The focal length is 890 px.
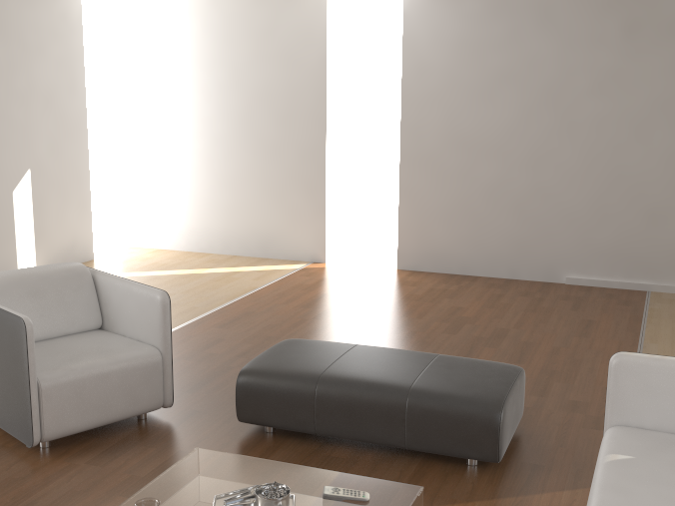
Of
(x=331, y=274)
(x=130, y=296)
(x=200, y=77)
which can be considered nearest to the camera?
(x=130, y=296)

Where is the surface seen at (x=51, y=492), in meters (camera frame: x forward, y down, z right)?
(3.65, 1.00, -1.19)

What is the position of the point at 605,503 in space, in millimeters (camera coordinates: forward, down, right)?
(2788, 789, 844)

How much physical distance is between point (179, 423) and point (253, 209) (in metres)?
4.31

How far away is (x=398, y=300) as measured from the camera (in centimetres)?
693

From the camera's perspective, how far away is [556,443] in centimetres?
421

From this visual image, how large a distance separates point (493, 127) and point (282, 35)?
2.12m

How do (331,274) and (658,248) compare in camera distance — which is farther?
(331,274)

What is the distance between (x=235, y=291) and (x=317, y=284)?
0.71 meters

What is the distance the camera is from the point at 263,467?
3209mm

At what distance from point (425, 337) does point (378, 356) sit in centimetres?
162

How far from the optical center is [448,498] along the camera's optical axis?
3.64 m

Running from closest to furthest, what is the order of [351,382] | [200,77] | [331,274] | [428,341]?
[351,382] < [428,341] < [331,274] < [200,77]

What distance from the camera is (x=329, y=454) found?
405 centimetres

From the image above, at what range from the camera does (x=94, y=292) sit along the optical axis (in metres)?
4.73

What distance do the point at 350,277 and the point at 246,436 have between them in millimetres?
3584

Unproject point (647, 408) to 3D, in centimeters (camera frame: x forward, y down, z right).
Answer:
(341, 60, 119)

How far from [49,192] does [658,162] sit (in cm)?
514

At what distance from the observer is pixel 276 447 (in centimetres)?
412

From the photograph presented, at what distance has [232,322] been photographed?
6.25m

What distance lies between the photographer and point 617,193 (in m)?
7.30

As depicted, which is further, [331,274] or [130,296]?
[331,274]
